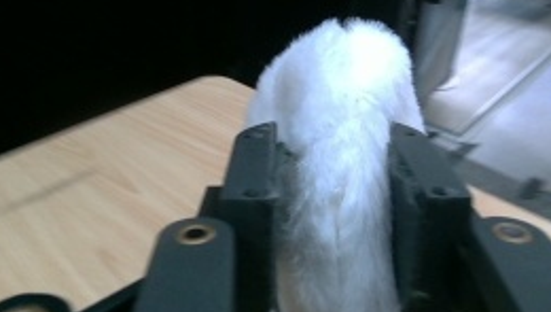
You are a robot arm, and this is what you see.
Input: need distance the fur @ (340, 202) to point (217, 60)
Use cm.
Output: 135.9
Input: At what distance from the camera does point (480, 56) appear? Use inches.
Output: 92.6
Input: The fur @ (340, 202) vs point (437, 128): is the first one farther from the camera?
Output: No
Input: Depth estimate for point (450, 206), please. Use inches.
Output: 3.0
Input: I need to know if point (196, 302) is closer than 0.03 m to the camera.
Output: No
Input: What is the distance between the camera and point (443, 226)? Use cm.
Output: 7.7
